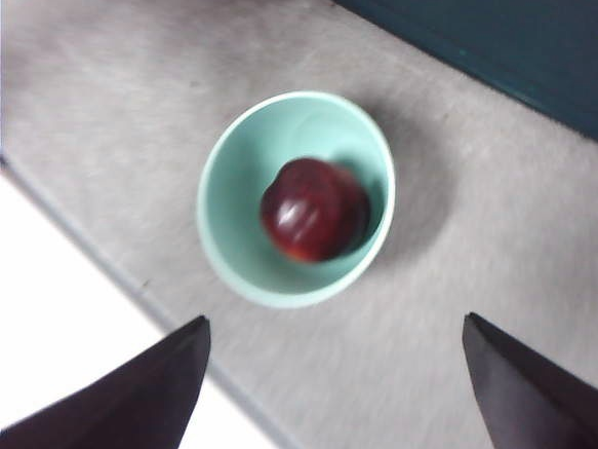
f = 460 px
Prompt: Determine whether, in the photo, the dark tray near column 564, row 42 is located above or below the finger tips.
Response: In the photo, the dark tray near column 564, row 42 is above the finger tips.

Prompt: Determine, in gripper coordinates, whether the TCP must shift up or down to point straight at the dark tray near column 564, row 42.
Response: In the gripper's own frame, pointing straight at the dark tray near column 564, row 42 requires the gripper to move up.

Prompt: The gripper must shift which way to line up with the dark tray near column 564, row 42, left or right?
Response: I'm going with right.

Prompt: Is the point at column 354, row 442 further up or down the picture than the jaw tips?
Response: The point at column 354, row 442 is further down in the picture.

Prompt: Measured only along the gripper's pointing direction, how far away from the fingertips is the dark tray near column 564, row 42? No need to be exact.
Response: 19 centimetres forward.

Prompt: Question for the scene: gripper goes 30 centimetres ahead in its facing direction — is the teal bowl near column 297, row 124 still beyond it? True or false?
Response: false

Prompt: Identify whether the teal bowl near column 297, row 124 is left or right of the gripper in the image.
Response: Left, I think.

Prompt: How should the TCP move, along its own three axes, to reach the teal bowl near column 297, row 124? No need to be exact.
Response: You'd move 3 centimetres left, 2 centimetres up and 19 centimetres forward.

